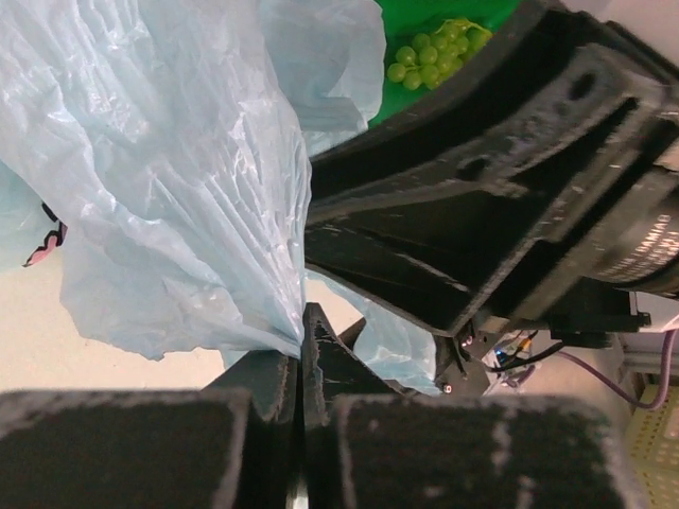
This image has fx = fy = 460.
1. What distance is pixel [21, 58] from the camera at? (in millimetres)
approximately 97 millimetres
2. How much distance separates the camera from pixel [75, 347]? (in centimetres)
approximately 25.5 centimetres
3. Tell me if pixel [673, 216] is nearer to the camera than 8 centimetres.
no
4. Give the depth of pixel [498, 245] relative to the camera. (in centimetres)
approximately 14.7 centimetres
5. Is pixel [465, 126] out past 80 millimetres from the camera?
yes
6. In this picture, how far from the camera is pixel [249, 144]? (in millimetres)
approximately 114 millimetres
